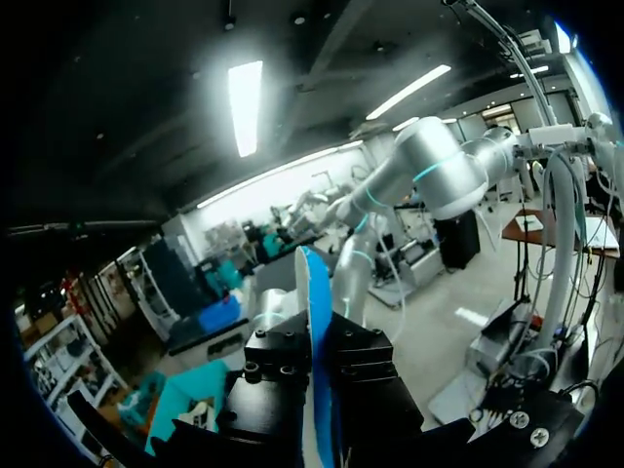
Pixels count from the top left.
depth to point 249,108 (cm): 175.2
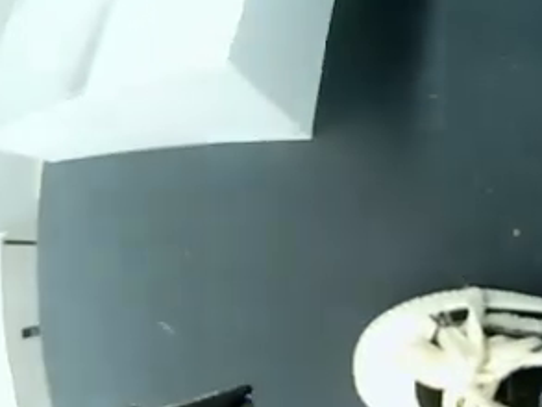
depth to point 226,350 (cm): 33.0
